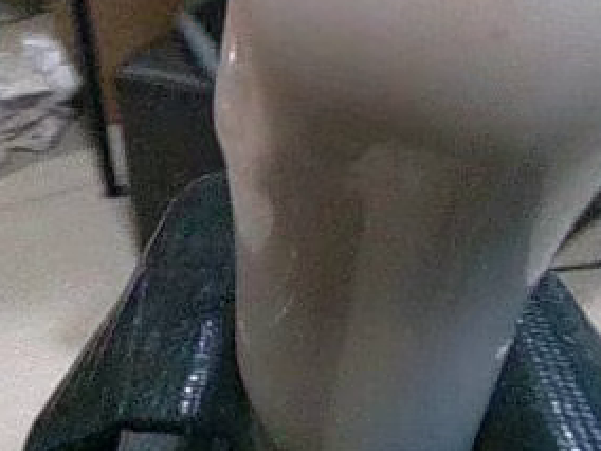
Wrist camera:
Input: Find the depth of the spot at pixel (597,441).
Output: approx. 6.0 cm
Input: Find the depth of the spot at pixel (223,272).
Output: approx. 6.8 cm
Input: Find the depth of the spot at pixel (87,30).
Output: approx. 101.9 cm
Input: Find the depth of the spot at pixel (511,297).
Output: approx. 5.7 cm
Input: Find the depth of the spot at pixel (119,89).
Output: approx. 88.2 cm
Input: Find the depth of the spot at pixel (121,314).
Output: approx. 8.7 cm
